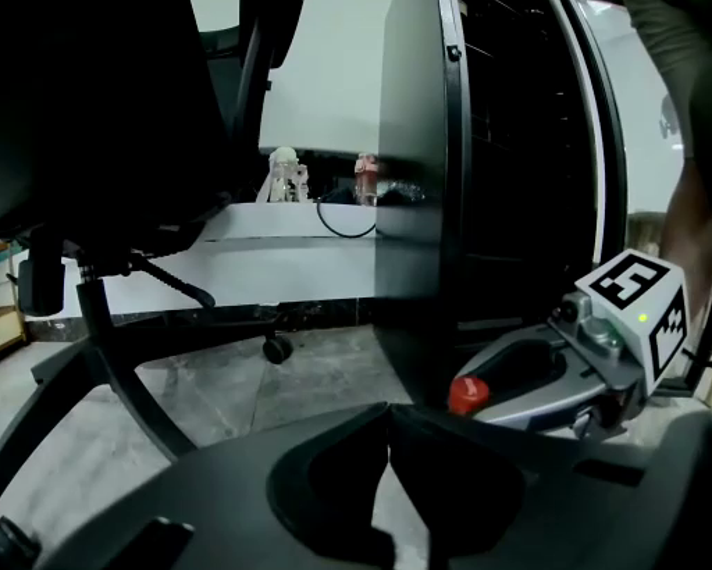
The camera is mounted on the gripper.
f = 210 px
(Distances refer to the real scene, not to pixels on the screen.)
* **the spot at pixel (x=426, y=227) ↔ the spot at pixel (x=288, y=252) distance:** 44.3 centimetres
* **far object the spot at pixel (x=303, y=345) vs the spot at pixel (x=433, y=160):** the spot at pixel (x=303, y=345)
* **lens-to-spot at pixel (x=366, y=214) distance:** 63.3 centimetres
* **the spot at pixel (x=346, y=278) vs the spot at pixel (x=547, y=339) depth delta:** 53.8 centimetres
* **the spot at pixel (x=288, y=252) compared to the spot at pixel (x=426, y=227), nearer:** the spot at pixel (x=426, y=227)
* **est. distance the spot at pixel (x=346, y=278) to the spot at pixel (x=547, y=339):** 57.0 centimetres
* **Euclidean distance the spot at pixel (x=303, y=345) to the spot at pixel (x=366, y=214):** 42.7 centimetres
